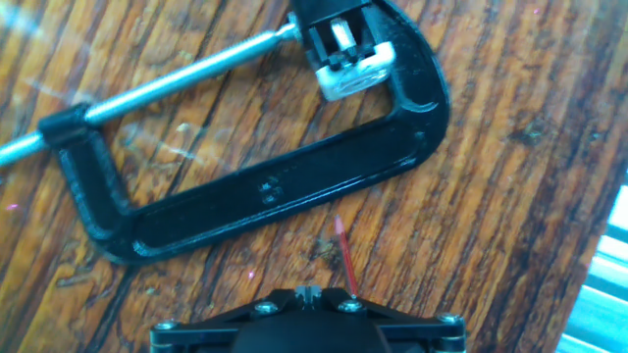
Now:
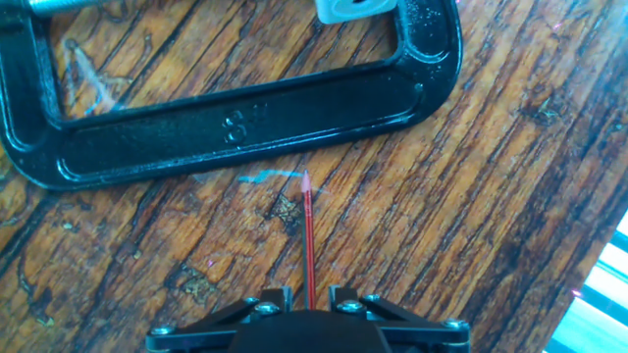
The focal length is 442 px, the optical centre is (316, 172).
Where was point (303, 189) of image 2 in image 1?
[337, 230]
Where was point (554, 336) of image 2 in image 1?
[570, 320]
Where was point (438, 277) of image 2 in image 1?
[463, 287]
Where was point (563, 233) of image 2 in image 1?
[564, 234]
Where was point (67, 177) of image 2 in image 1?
[143, 254]
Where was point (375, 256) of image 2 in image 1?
[407, 277]
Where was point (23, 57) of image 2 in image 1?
[91, 162]
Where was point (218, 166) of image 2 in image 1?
[263, 223]
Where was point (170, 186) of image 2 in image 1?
[228, 245]
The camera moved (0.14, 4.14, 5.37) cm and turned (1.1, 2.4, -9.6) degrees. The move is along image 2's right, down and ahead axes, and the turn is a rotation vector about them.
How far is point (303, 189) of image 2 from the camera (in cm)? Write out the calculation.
In image 1: (337, 230)
Lens distortion: small
With the camera's turn undone = (337, 230) rotated by (-1.1, -2.4, 9.6) degrees = (308, 240)
Disparity in y = 240 - 189 = 51 px
Pixels from centre = 240 - 172 = 68 px
Depth = (focal length * move down - pixels from centre * move ahead) / disparity = (442 * 4.14 - 68 * 5.37) / 51 = (1829.88 - 365.16) / 51 = 1464.72 / 51 = 28.7 cm
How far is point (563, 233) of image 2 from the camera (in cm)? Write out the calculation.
In image 1: (564, 234)
Lens distortion: small
With the camera's turn undone = (564, 234) rotated by (-1.1, -2.4, 9.6) degrees = (527, 279)
Disparity in y = 279 - 233 = 46 px
Pixels from centre = 279 - 172 = 107 px
Depth = (focal length * move down - pixels from centre * move ahead) / disparity = (442 * 4.14 - 107 * 5.37) / 46 = (1829.88 - 574.59) / 46 = 1255.29 / 46 = 27.3 cm
